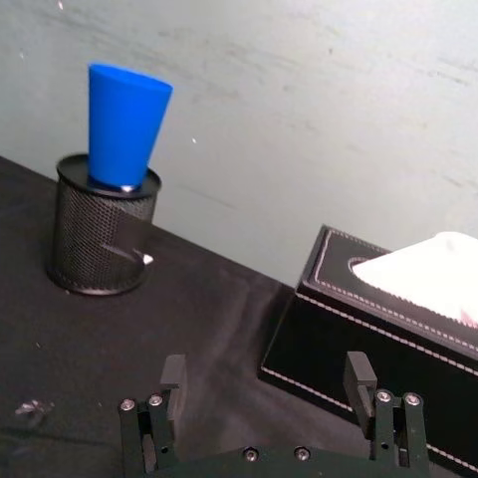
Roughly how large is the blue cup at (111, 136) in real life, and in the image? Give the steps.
Physical size ≈ 9.3 cm
Opposite edges: (98, 181), (132, 72)
Size in the image = √((132 − 98)² + (181 − 72)²) = 114 px
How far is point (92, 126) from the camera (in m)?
0.294
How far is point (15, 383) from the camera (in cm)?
24.1
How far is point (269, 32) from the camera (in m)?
0.605
